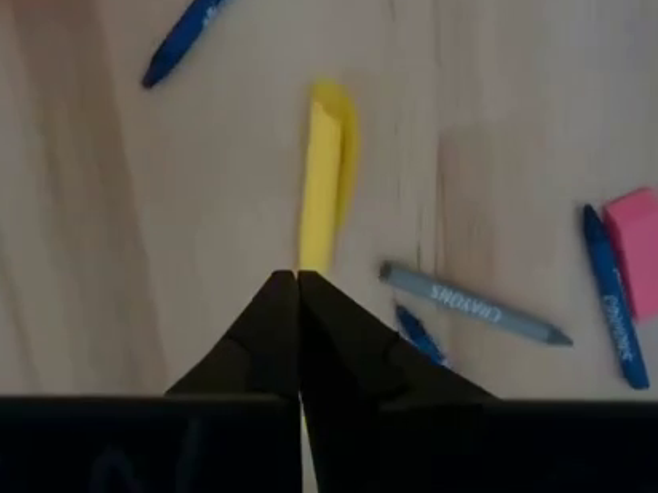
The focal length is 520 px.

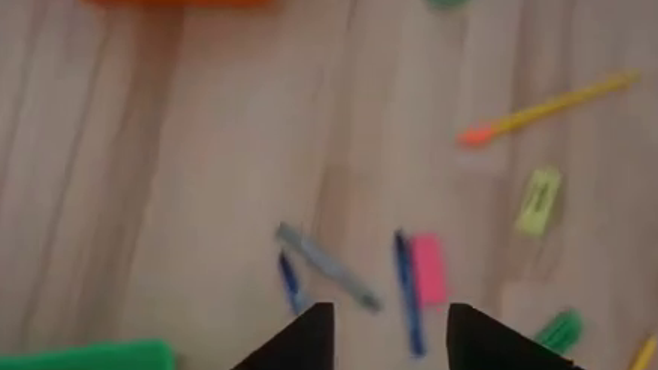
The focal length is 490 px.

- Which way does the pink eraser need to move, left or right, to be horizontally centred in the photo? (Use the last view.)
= left
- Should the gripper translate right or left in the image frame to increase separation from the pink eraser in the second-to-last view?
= left
